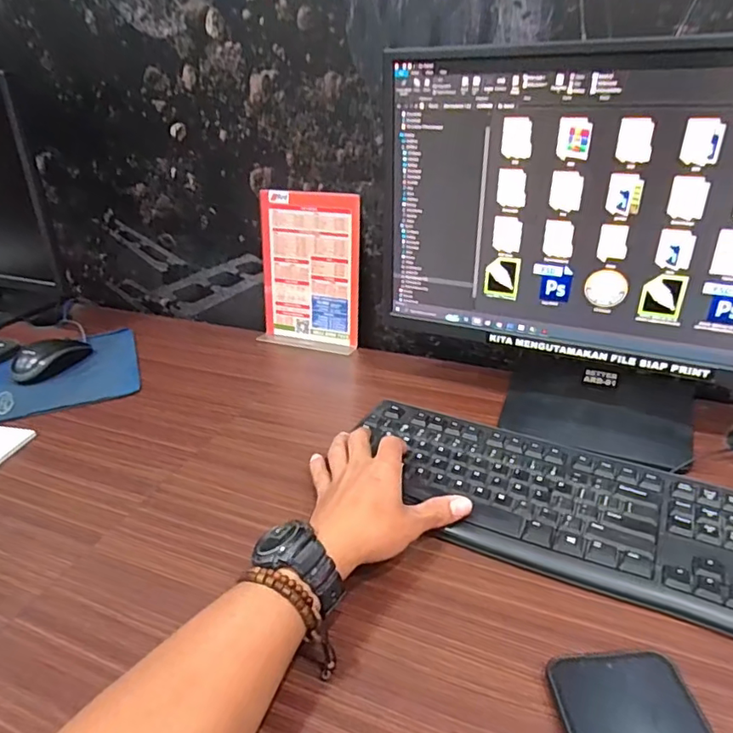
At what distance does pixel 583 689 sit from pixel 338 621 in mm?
164

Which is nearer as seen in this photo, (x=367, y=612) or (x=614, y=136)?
(x=367, y=612)

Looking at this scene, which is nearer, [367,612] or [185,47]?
[367,612]

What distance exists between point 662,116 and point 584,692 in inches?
17.51

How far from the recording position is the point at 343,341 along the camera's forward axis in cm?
77.9

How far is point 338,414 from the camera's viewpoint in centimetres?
63.2

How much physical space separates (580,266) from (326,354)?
0.376 meters

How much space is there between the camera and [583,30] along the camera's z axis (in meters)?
0.541

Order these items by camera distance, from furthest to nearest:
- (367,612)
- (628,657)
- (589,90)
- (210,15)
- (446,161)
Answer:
1. (210,15)
2. (446,161)
3. (589,90)
4. (367,612)
5. (628,657)

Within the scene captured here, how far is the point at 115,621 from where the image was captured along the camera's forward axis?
39.3cm

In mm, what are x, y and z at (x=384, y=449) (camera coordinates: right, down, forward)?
(16, 72, 469)

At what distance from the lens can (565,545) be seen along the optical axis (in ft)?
1.377

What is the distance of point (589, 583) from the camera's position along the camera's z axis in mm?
403

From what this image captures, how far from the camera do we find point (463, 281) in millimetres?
591

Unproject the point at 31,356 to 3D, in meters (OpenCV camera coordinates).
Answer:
(-0.440, -0.013, 0.707)

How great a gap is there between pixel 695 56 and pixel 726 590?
0.408 m

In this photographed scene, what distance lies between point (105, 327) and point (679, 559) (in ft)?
2.656

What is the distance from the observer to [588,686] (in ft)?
1.074

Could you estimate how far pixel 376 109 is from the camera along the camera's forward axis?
2.128ft

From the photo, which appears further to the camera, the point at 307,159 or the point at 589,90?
the point at 307,159

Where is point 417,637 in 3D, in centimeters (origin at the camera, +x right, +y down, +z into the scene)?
(3.6, 19.0, 37.8)

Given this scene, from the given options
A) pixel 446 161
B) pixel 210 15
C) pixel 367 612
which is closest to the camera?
pixel 367 612

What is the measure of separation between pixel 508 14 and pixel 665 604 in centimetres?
56.7
